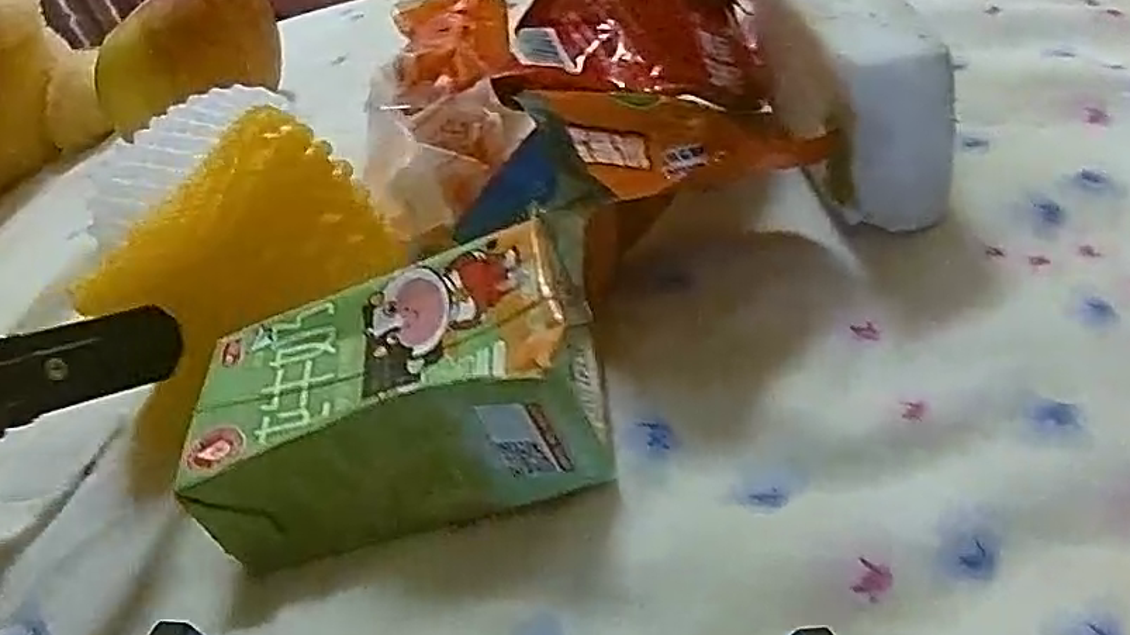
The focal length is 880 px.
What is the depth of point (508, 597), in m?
0.16
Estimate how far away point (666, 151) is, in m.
0.18
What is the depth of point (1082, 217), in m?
0.17
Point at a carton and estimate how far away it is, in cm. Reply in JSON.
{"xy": [439, 393], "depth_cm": 15.4}
